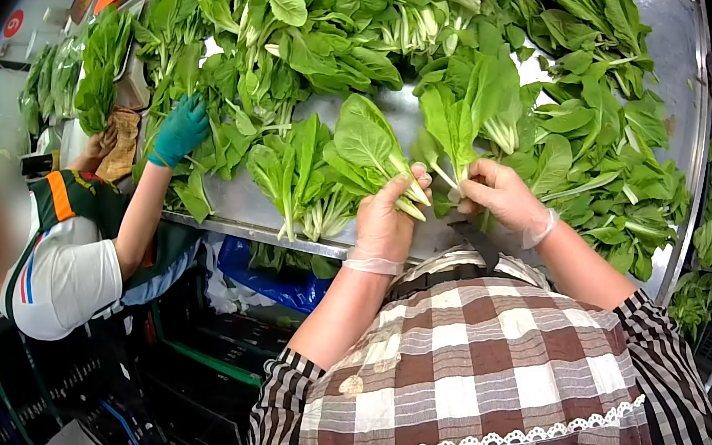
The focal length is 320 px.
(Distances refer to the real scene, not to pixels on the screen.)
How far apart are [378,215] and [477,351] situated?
0.20 meters

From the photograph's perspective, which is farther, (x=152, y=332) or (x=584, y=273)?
(x=152, y=332)

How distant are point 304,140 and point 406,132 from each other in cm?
16.3

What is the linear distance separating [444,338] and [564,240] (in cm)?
20.4

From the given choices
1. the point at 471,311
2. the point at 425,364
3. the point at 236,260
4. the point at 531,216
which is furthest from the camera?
the point at 236,260

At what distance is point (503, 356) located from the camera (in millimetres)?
193

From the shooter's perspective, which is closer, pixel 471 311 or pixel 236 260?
pixel 471 311

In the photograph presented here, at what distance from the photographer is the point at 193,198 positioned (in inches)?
23.68

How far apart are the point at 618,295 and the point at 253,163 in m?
0.57

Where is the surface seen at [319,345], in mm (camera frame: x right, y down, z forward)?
(-46, 136, 337)

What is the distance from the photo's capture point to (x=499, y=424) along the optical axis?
155 mm

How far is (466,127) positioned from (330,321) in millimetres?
291

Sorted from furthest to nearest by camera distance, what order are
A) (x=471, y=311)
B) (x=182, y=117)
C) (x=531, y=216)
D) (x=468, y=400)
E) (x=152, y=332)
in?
(x=152, y=332) → (x=182, y=117) → (x=531, y=216) → (x=471, y=311) → (x=468, y=400)

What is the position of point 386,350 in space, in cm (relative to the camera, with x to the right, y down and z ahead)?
(2.2, 10.3, 23.9)

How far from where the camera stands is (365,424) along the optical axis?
0.603 feet

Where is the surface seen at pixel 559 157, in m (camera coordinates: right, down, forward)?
(0.300, -0.108, 0.397)

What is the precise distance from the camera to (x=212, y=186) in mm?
605

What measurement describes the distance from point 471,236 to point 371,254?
0.435 feet

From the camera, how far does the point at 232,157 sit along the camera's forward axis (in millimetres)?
552

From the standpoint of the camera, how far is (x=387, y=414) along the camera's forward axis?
18.6cm

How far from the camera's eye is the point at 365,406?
7.69 inches

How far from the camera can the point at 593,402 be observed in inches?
5.22

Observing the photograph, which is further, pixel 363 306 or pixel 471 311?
pixel 363 306
